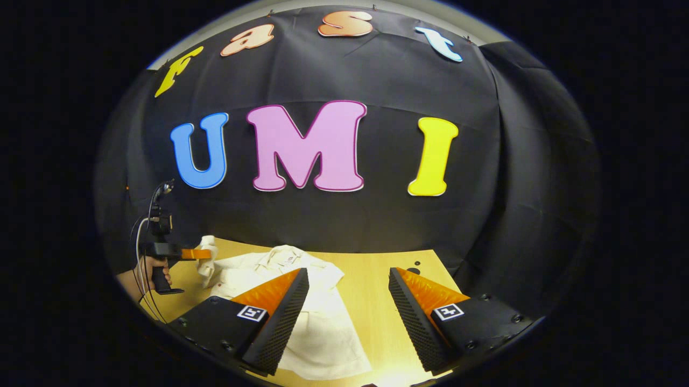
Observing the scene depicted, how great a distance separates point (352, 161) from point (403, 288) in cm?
44.7

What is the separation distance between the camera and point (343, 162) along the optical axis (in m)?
0.501

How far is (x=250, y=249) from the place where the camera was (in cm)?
66.6

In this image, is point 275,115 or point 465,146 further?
point 465,146

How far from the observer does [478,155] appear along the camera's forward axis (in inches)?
19.75

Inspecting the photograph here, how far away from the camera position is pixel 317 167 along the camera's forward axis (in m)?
0.507

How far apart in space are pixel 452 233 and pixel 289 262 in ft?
2.298

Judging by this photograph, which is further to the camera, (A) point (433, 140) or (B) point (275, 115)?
(A) point (433, 140)

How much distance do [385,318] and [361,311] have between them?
70mm

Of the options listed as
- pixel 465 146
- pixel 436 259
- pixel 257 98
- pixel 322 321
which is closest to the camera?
pixel 322 321

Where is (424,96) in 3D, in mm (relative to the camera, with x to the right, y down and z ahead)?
(261, -379, 431)

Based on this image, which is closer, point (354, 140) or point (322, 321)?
point (322, 321)

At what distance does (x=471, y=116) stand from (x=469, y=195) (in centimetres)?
36.1

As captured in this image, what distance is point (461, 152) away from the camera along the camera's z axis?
0.504m

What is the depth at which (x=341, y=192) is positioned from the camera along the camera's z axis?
21.65 inches

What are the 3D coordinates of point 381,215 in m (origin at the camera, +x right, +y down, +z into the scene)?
(0.127, 0.070, 0.594)

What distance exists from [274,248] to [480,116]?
1040mm

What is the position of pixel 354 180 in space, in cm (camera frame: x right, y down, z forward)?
(2.9, -6.1, 52.8)

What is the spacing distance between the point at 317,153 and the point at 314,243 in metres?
0.403

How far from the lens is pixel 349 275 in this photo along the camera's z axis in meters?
0.548

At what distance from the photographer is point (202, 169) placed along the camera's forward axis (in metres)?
0.496

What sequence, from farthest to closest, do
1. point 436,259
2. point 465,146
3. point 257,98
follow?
point 436,259, point 465,146, point 257,98

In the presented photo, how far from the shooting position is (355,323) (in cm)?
33.5
